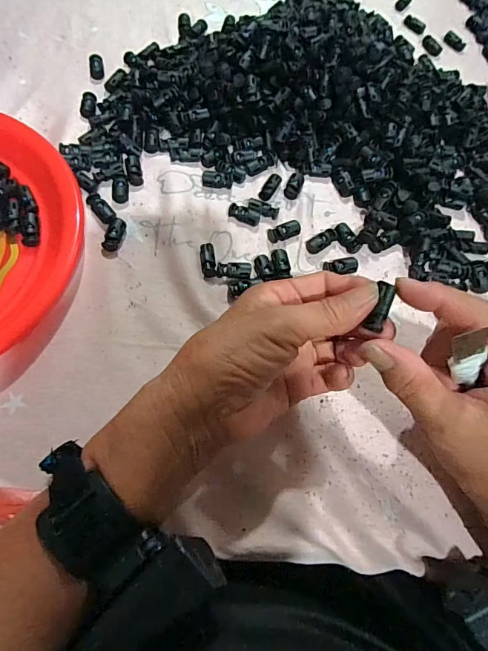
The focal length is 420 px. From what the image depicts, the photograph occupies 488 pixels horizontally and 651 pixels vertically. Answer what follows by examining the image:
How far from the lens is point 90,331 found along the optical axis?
30.5 cm

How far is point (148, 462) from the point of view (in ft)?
0.68

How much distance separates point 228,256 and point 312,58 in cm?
20.7

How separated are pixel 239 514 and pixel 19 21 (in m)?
0.53

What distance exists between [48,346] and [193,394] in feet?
0.48

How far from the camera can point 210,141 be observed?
0.38m

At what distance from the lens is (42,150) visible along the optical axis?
1.115 feet

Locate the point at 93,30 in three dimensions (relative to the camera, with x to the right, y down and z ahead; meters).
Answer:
(-0.162, -0.317, 0.437)

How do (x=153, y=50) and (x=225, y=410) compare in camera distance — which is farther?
(x=153, y=50)

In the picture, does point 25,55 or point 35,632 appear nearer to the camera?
point 35,632

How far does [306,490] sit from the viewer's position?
275 mm

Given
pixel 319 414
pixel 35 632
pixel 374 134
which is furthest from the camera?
pixel 374 134

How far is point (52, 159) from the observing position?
0.34m

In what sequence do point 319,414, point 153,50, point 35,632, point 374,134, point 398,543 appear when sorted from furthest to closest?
1. point 153,50
2. point 374,134
3. point 319,414
4. point 398,543
5. point 35,632

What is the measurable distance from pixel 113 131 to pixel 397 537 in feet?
1.27

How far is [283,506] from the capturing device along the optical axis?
268 mm

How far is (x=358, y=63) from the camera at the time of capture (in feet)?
1.27

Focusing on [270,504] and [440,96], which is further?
[440,96]

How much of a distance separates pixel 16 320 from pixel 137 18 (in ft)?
1.23

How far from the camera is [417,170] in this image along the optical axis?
1.233ft

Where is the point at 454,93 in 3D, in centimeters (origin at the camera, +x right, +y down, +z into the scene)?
(20.8, -23.0, 41.9)

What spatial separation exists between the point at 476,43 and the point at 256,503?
562 mm

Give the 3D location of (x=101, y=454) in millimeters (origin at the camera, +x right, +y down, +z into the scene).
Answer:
(-71, 64, 209)
